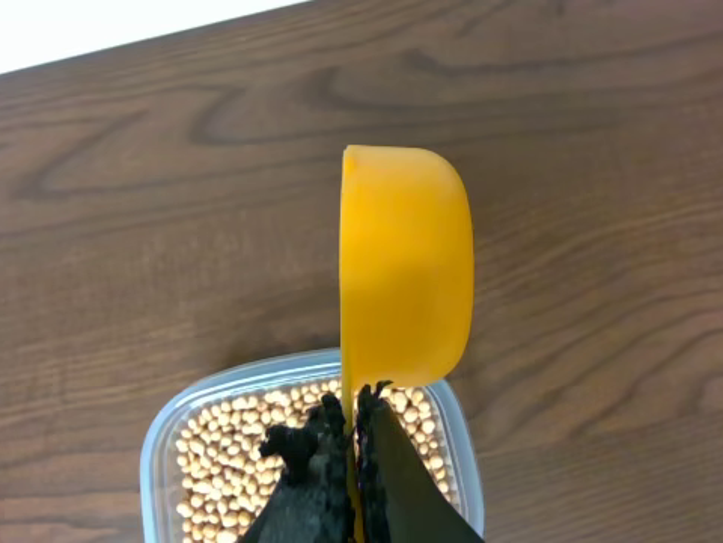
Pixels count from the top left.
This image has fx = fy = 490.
(1) Guess how far the spot at pixel (536, 214) is from the lens. In m, please. Answer in JSON.
Solution: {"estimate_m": 0.332}
(2) How do the spot at pixel (104, 432) and the spot at pixel (76, 147) compare, which is closer to the camera? Answer in JSON.
Solution: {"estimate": "spot at pixel (104, 432)"}
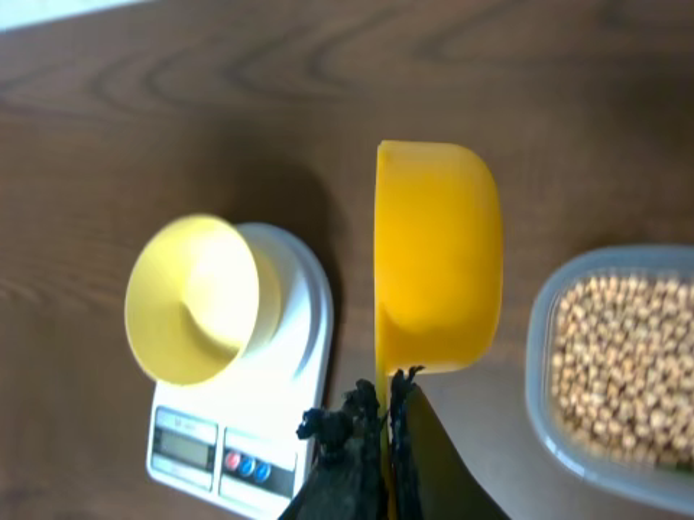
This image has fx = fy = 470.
(3) Guess how far the spot at pixel (19, 444) is from the lens. In m, please. Answer in JSON.
Solution: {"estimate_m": 0.501}
(4) How do the spot at pixel (242, 304) and the spot at pixel (678, 265) compare, which is closer to the camera? Answer in JSON.
Solution: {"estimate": "spot at pixel (678, 265)"}
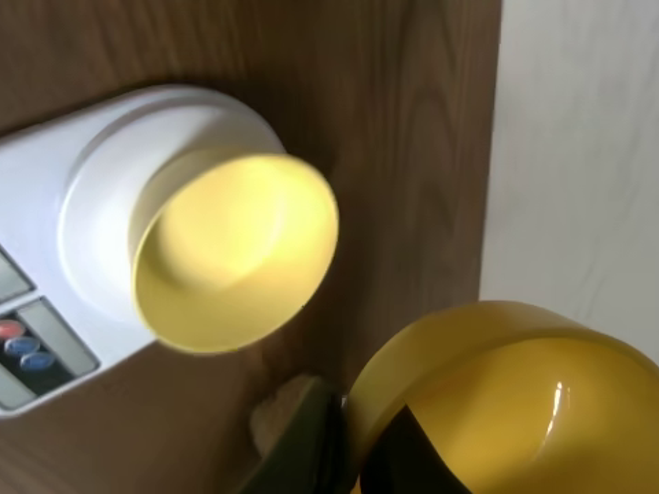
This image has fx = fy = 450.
(5) Guess how far the spot at pixel (220, 391) is from the lens. In m, please. Answer in JSON.
Solution: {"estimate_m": 0.413}
(6) How do the spot at pixel (4, 400) and the spot at pixel (420, 216) compare, which is closer to the camera? Answer in JSON.
Solution: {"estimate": "spot at pixel (4, 400)"}
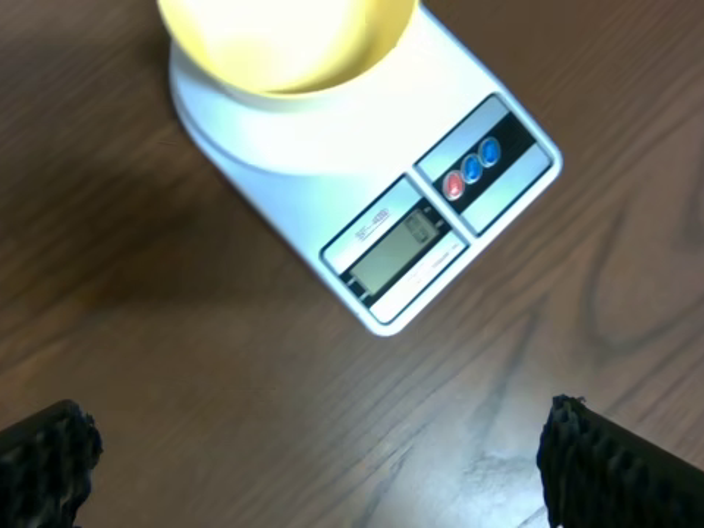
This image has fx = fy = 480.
(7) Guess how far the spot at pixel (176, 226) is from the lens. In m, please. Answer in JSON.
Solution: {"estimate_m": 0.274}
